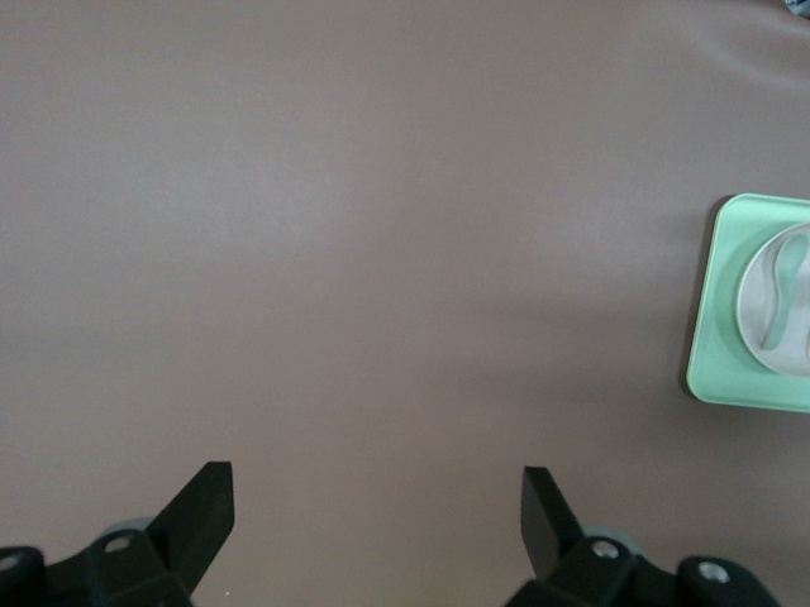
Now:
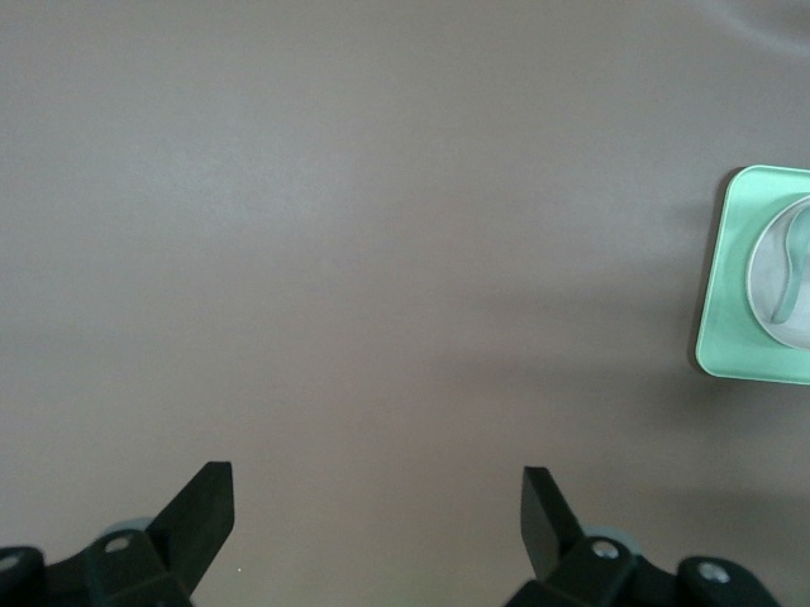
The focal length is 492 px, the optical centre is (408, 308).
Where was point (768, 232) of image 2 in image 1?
[757, 259]
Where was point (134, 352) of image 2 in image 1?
[126, 372]
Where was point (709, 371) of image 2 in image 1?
[699, 396]
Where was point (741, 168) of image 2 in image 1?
[730, 196]
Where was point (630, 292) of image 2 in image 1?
[622, 317]
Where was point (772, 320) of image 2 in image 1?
[762, 347]
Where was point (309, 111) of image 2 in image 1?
[304, 136]
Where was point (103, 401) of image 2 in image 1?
[94, 421]
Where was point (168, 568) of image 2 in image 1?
on the gripper
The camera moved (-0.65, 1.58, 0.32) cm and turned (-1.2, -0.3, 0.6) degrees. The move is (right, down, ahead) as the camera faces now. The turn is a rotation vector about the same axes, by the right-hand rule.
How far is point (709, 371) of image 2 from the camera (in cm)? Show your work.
In image 1: (699, 396)
Lens distortion: small
With the camera's turn undone = (699, 396) rotated by (1.2, 0.3, -0.6) degrees = (702, 383)
Parallax in y = 383 - 371 = 12 px
Pixels from centre = 383 - 308 = 75 px
Depth = (focal length · move down - pixels from centre · move ahead) / parallax = (492 · 1.58 - 75 · 0.32) / 12 = (777.36 - 24) / 12 = 753.36 / 12 = 62.8 cm
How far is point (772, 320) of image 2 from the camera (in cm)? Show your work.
In image 1: (762, 347)
Lens distortion: small
With the camera's turn undone = (762, 347) rotated by (1.2, 0.3, -0.6) degrees = (766, 333)
Parallax in y = 333 - 320 = 13 px
Pixels from centre = 333 - 308 = 25 px
Depth = (focal length · move down - pixels from centre · move ahead) / parallax = (492 · 1.58 - 25 · 0.32) / 13 = (777.36 - 8) / 13 = 769.36 / 13 = 59.2 cm
